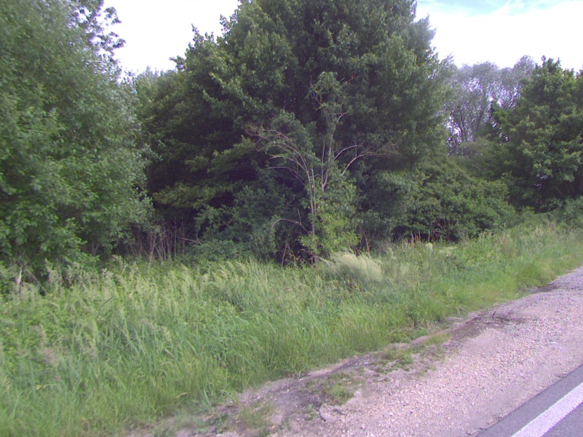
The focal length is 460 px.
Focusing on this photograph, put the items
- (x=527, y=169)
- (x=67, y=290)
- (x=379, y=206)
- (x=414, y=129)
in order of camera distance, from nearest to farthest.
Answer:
(x=67, y=290) → (x=379, y=206) → (x=414, y=129) → (x=527, y=169)

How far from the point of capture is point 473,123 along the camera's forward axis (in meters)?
39.2

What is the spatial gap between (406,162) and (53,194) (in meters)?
9.60

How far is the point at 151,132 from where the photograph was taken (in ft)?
51.2

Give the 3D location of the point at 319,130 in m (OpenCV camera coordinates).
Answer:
(0.91, -2.72, 14.60)

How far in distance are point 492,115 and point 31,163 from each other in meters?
39.4

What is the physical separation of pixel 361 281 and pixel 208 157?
7267 mm

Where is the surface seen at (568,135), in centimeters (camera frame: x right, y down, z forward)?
(1478, -428, 2441)

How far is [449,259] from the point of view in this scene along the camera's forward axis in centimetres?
1134

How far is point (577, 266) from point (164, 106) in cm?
1388

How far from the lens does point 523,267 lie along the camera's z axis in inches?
462

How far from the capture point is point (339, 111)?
1191 cm

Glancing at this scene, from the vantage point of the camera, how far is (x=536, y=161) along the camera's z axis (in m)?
24.3

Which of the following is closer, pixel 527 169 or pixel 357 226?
pixel 357 226

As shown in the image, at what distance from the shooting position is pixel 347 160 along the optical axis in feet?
42.4

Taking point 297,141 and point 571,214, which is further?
point 571,214

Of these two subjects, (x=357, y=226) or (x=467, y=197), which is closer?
(x=357, y=226)

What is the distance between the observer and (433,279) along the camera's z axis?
30.2 ft

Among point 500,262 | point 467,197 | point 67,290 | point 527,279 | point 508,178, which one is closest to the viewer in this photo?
point 67,290

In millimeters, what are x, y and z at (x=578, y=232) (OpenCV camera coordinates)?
(12667, 610, 20319)

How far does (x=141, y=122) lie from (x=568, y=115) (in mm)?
20858

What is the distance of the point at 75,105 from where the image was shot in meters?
8.08

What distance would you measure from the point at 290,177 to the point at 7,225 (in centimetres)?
723
